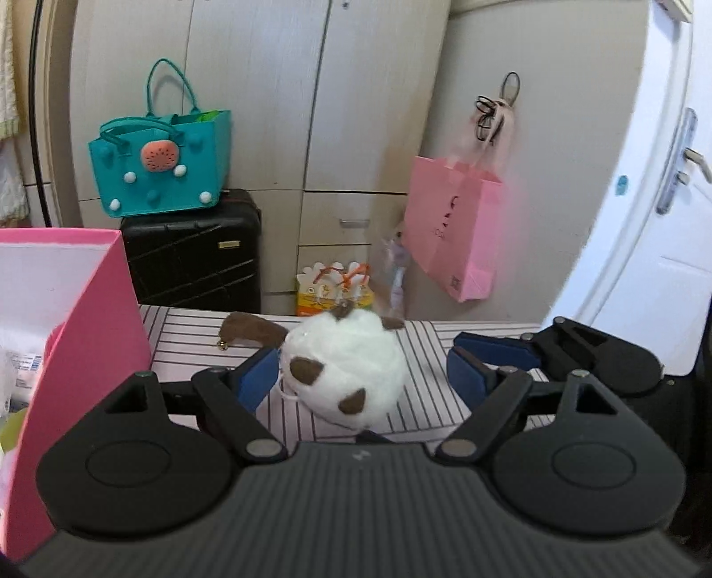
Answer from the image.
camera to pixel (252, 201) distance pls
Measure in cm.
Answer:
Its depth is about 80.5 cm.
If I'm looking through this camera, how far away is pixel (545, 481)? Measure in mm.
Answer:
About 44 mm from the camera.
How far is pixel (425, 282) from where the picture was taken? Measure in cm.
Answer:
Approximately 94.9 cm.
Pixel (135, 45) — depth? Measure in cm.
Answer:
The depth is 53.3 cm.
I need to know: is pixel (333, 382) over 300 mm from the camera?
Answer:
No
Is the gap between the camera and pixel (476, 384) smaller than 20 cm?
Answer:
Yes
